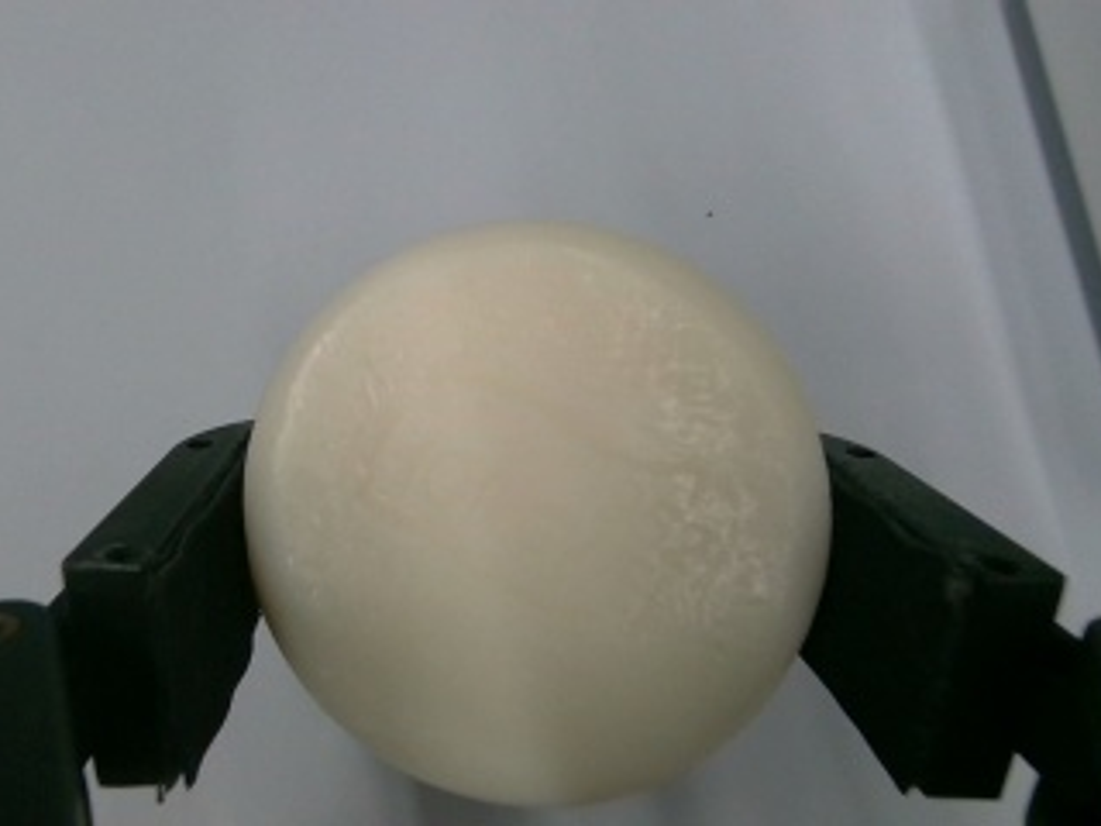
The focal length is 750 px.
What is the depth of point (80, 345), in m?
0.136
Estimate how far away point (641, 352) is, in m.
0.068
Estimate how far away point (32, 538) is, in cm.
12.9
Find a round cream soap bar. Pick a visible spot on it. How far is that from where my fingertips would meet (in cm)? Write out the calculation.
Where the fingertips would meet: at (501, 456), depth: about 11.2 cm
Round cream soap bar: at (538, 483), depth: about 6.4 cm
Forward = object depth - fingertip depth = 6.4 - 11.2 = -4.8 cm
Right of the fingertips: about -0.1 cm
Down from the fingertips: about 0.0 cm
Total distance = sqrt(forward^2 + right^2 + down^2) = sqrt((-4.8)^2 + (-0.1)^2 + 0.0^2) = 4.8 cm
